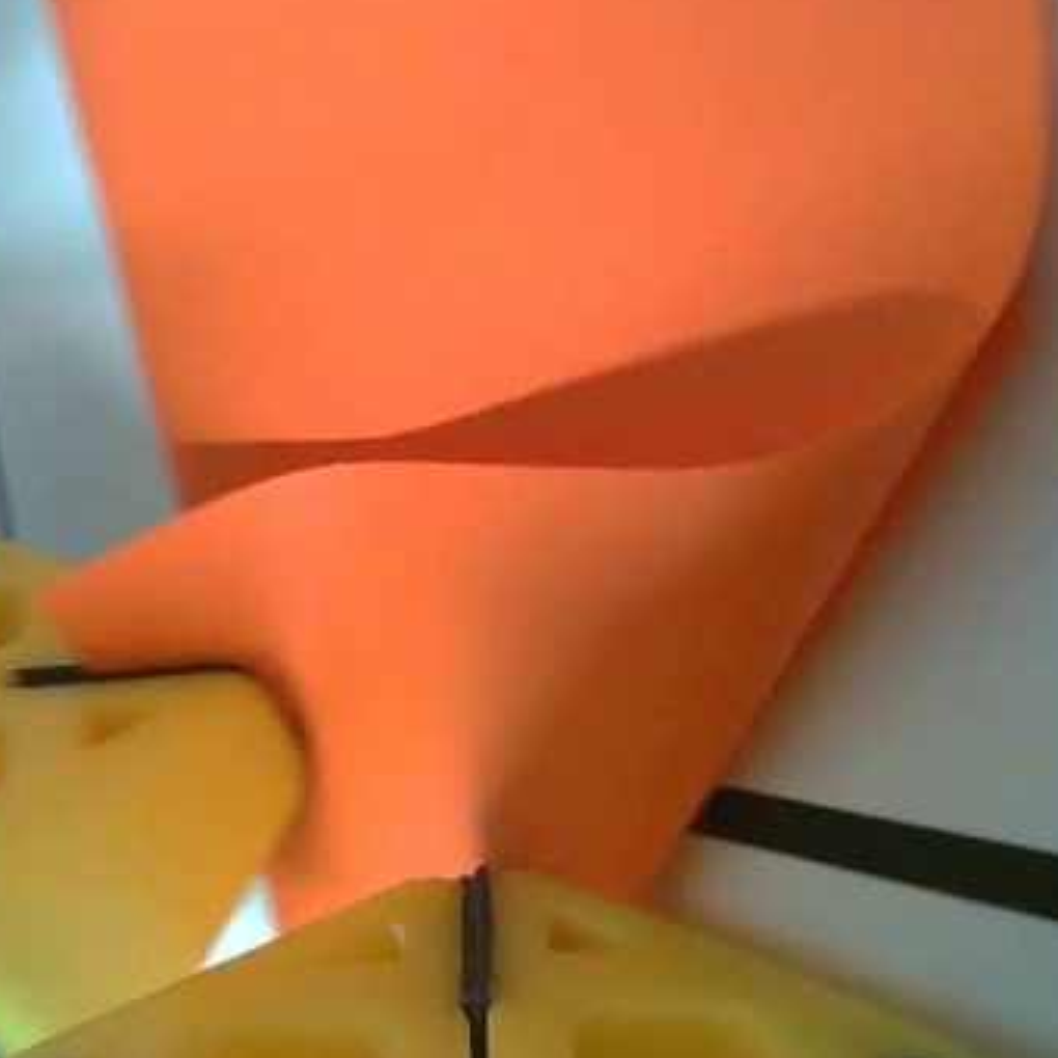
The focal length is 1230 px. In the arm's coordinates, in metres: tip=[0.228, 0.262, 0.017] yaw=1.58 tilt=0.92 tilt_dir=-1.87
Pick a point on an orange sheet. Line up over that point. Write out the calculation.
Orange sheet: pixel (561, 94)
Where the gripper would land: (559, 905)
Offset right in the picture ≈ 0.005 m
Offset up in the picture ≈ 0.061 m
Picture right, in the arm's axes = (cos(yaw), sin(yaw)) = (cos(1.58), sin(1.58)) = (-0.009, 1.000)
Picture up, in the arm's axes = (-sin(yaw), cos(yaw)) = (-1.000, -0.009)
Move = offset right * picture right + offset up * picture up = 0.005 * (-0.009, 1.000) + 0.061 * (-1.000, -0.009) = (-0.061, 0.004) m
Target = tip + move = (0.228, 0.262) + (-0.061, 0.004) = (0.167, 0.266) m
Distance to move = sqrt((-0.061)^2 + 0.004^2) = 0.061 m
Lined up before moving (within 0.02 m)? 0.061 >= 0.02, so no
